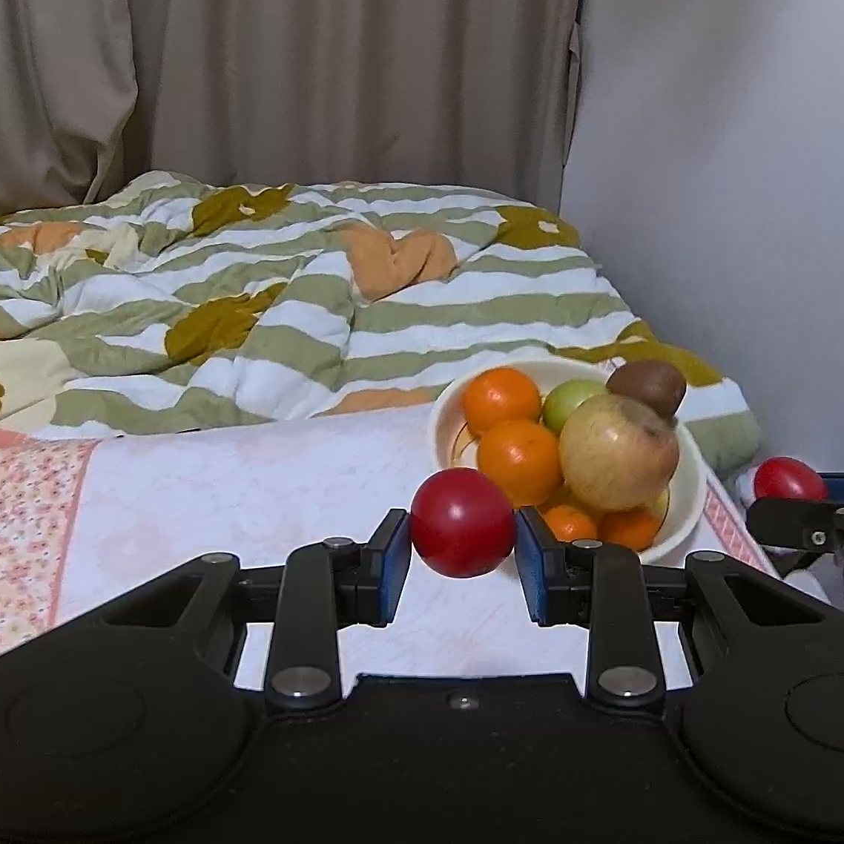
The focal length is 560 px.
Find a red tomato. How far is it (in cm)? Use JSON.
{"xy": [463, 523], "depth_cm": 14.4}
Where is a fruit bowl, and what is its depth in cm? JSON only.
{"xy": [451, 443], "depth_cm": 39.3}
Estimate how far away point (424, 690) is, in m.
0.062
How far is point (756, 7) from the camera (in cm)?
66.5
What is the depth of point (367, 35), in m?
1.129
